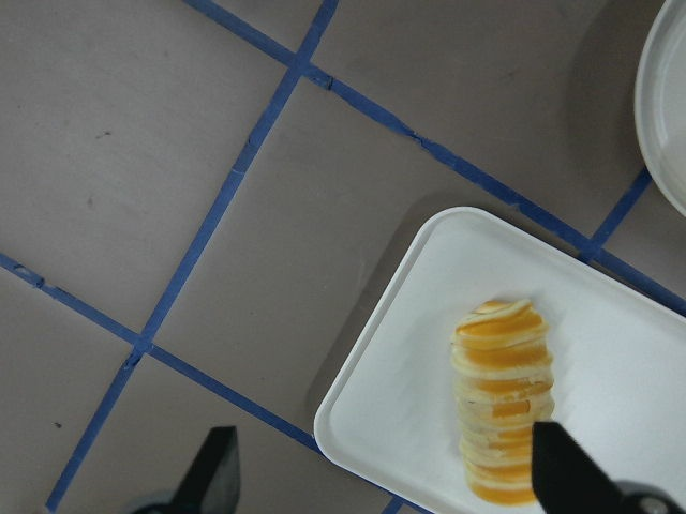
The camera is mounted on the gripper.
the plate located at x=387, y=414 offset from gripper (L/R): right: 20 mm
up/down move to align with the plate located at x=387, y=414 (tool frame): down: 86 mm
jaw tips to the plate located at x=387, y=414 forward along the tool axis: 211 mm
